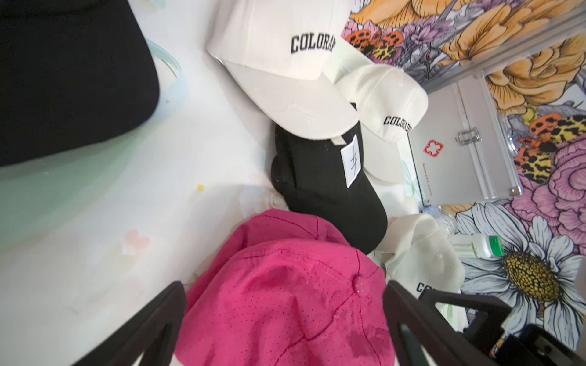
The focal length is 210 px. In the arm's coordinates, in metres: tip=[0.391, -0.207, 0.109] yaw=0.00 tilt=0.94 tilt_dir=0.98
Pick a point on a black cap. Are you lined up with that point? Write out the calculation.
Black cap: pixel (80, 81)
Going straight down, the gripper lands at: (229, 273)
Offset right in the picture ≈ -0.104 m
Offset up in the picture ≈ 0.121 m
Picture right, in the arm's axes = (cos(yaw), sin(yaw)) = (cos(0.00), sin(0.00)) = (1.000, 0.000)
Picture up, in the arm's axes = (-sin(yaw), cos(yaw)) = (0.000, 1.000)
Move = offset right * picture right + offset up * picture up = -0.104 * (1.000, 0.000) + 0.121 * (0.000, 1.000) = (-0.104, 0.121) m
Goal = tip + move = (0.391, -0.207) + (-0.104, 0.121) = (0.287, -0.086) m
Distance to move = sqrt((-0.104)^2 + 0.121^2) = 0.160 m
Lined up (within 0.02 m)? 0.160 >= 0.02, so no
